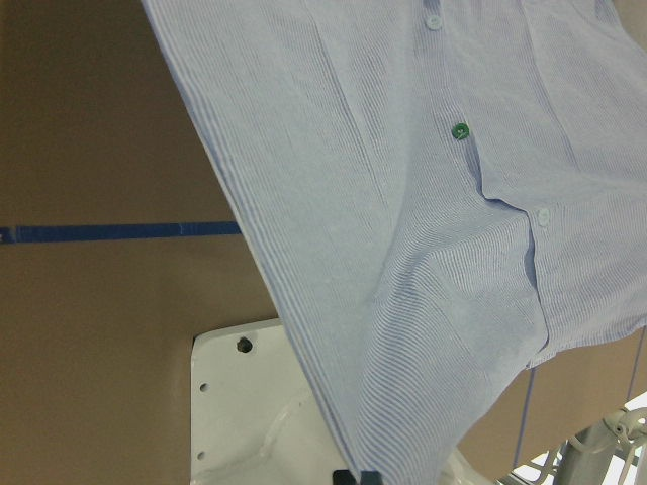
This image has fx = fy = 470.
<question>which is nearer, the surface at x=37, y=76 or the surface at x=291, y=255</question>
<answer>The surface at x=291, y=255</answer>
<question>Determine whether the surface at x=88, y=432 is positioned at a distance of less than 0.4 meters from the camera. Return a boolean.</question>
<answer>True</answer>
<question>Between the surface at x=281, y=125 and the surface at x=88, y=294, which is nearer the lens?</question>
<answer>The surface at x=281, y=125</answer>
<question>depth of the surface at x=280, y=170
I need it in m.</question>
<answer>0.231 meters</answer>
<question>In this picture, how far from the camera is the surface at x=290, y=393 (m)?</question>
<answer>0.399 meters</answer>
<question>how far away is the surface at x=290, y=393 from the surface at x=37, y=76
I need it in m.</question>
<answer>0.291 meters</answer>
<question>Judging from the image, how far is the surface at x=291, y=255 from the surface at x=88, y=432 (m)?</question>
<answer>0.213 meters</answer>
